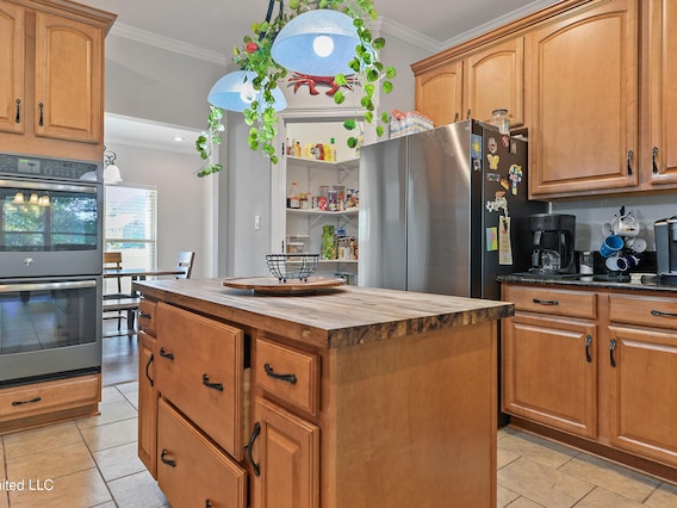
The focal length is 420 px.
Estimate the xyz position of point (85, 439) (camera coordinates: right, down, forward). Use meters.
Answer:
(-1.39, 1.01, 2.30)

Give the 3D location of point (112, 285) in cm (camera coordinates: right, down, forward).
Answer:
(-328, 46, 611)

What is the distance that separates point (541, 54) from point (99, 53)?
8.97ft

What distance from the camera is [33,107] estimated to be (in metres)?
2.40

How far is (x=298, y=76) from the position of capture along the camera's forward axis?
3.57 meters

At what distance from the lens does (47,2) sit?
238cm

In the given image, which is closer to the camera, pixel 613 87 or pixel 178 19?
pixel 613 87

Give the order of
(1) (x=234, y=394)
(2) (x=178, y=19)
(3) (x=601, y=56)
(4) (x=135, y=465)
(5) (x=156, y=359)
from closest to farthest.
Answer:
(1) (x=234, y=394)
(5) (x=156, y=359)
(4) (x=135, y=465)
(3) (x=601, y=56)
(2) (x=178, y=19)

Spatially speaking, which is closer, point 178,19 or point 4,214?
point 4,214

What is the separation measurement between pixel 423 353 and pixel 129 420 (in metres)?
2.30

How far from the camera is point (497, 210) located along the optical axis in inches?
101

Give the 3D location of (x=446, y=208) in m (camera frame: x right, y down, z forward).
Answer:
(0.64, -0.27, 2.55)

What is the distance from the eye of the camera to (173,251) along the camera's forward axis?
6632 mm

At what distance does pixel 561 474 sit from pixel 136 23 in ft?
13.9

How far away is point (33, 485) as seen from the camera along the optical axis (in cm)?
184

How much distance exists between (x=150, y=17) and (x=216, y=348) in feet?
10.8

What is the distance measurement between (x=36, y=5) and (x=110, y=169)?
3064mm

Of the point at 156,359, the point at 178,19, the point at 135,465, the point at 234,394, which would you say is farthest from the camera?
the point at 178,19

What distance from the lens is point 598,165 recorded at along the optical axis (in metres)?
2.44

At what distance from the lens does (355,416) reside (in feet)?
2.82

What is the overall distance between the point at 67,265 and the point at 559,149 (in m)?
3.01

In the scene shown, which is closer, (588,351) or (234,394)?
(234,394)

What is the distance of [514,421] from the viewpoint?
253cm
